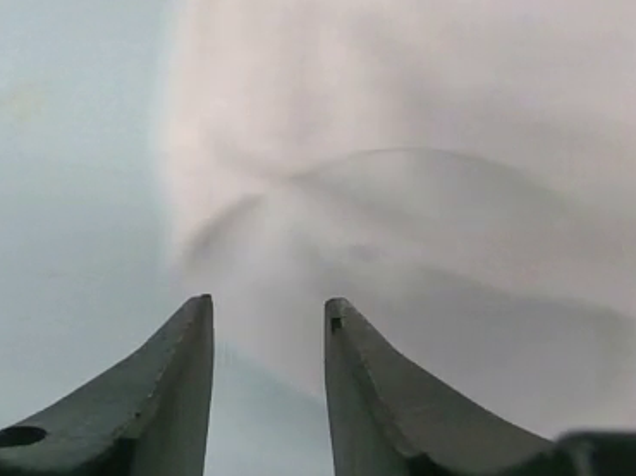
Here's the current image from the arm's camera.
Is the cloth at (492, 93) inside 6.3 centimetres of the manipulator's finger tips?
no
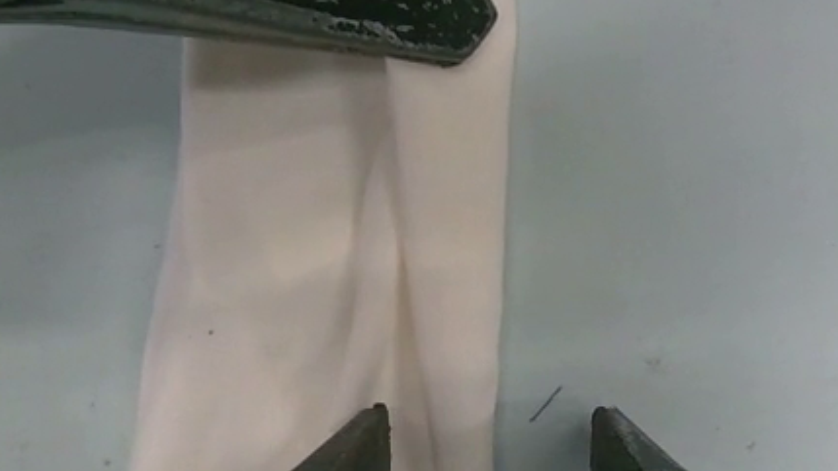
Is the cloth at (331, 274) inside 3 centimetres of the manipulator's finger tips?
no
